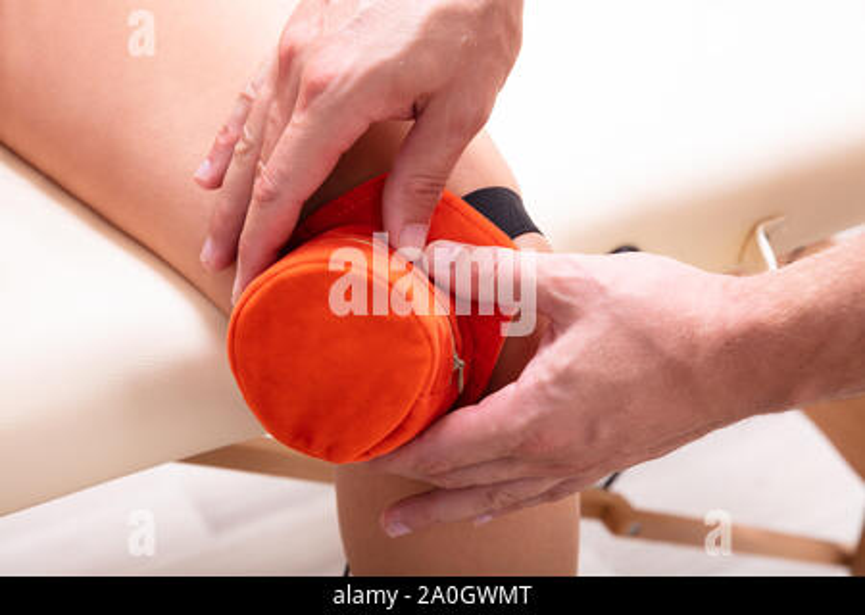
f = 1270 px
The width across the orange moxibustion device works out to 91 mm.
